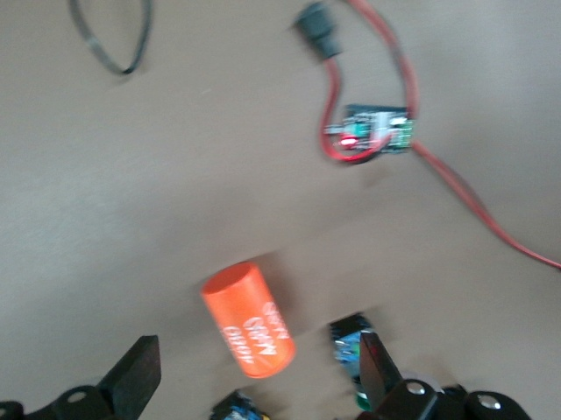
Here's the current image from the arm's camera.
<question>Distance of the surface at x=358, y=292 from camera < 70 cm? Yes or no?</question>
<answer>Yes.</answer>
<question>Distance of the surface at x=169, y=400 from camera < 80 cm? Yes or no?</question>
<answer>Yes.</answer>
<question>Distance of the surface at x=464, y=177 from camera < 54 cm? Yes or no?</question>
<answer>Yes.</answer>
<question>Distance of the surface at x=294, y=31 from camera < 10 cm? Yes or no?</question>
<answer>No.</answer>
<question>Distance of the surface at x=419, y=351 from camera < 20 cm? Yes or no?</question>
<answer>No.</answer>
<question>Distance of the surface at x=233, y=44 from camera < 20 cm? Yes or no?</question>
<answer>No.</answer>
